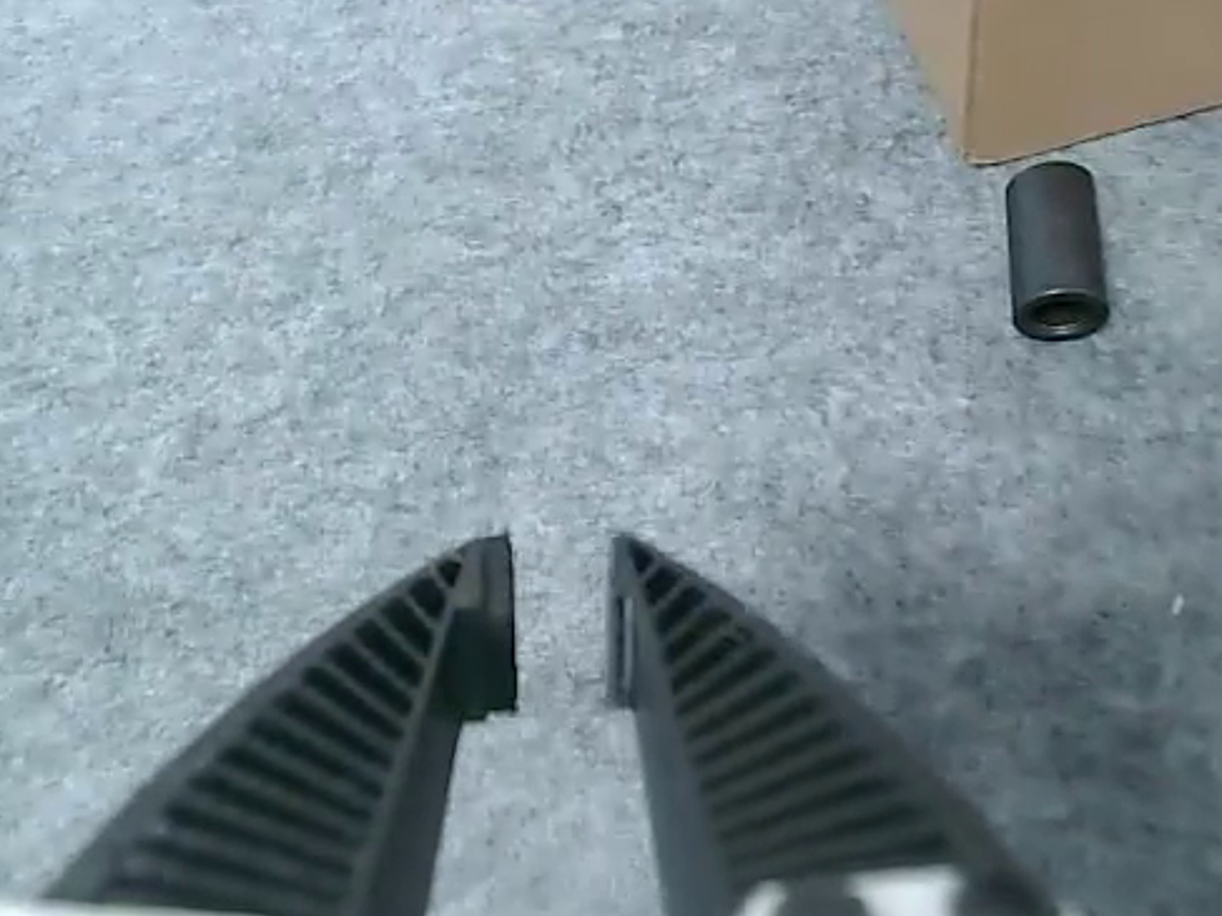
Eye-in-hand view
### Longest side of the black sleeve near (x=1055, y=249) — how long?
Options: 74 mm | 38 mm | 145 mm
38 mm

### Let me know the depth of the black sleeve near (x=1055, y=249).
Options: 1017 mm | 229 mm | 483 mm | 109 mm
229 mm

